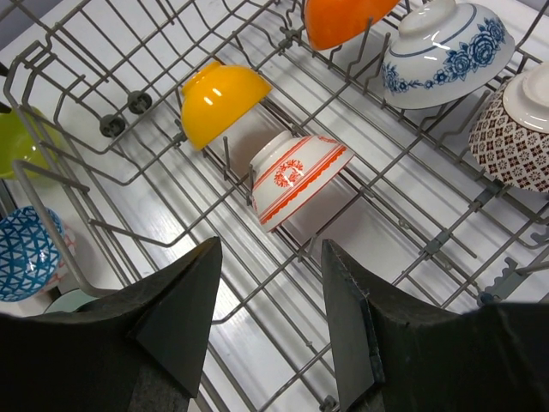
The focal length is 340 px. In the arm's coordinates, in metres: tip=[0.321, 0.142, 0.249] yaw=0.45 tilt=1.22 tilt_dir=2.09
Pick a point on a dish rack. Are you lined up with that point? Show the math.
Dish rack: at (455, 236)
Going straight down, the gripper lands at: (322, 292)
Offset right in the image ≈ 0.142 m
Offset up in the image ≈ 0.055 m
Image right, in the arm's axes = (cos(yaw), sin(yaw)) = (cos(0.45), sin(0.45)) = (0.900, 0.435)
Image up, in the arm's axes = (-sin(yaw), cos(yaw)) = (-0.435, 0.900)
Move = offset right · image right + offset up · image up = 0.142 · (0.900, 0.435) + 0.055 · (-0.435, 0.900) = (0.104, 0.111) m
New position = tip + move = (0.321, 0.142) + (0.104, 0.111) = (0.425, 0.253) m
Distance to move = √(0.104² + 0.111²) = 0.152 m
Lined up (within 0.02 m)? 0.152 ≥ 0.02, so no
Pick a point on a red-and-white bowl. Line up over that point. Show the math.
Red-and-white bowl: at (294, 167)
Going straight down, the gripper lands at: (322, 292)
Offset right in the image ≈ -0.007 m
Offset up in the image ≈ 0.089 m
Image right, in the arm's axes = (cos(yaw), sin(yaw)) = (cos(0.45), sin(0.45)) = (0.900, 0.435)
Image up, in the arm's axes = (-sin(yaw), cos(yaw)) = (-0.435, 0.900)
Move = offset right · image right + offset up · image up = -0.007 · (0.900, 0.435) + 0.089 · (-0.435, 0.900) = (-0.045, 0.077) m
New position = tip + move = (0.321, 0.142) + (-0.045, 0.077) = (0.276, 0.219) m
Distance to move = √((-0.045)² + 0.077²) = 0.089 m
Lined up to begin with (within 0.02 m)? 0.089 ≥ 0.02, so no
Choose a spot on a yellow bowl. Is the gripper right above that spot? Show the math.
Yellow bowl: at (221, 92)
Going straight down, the gripper lands at: (322, 292)
Offset right in the image ≈ -0.080 m
Offset up in the image ≈ 0.180 m
Image right, in the arm's axes = (cos(yaw), sin(yaw)) = (cos(0.45), sin(0.45)) = (0.900, 0.435)
Image up, in the arm's axes = (-sin(yaw), cos(yaw)) = (-0.435, 0.900)
Move = offset right · image right + offset up · image up = -0.080 · (0.900, 0.435) + 0.180 · (-0.435, 0.900) = (-0.150, 0.127) m
New position = tip + move = (0.321, 0.142) + (-0.150, 0.127) = (0.171, 0.269) m
Distance to move = √((-0.150)² + 0.127²) = 0.197 m
Lined up (within 0.02 m)? 0.197 ≥ 0.02, so no
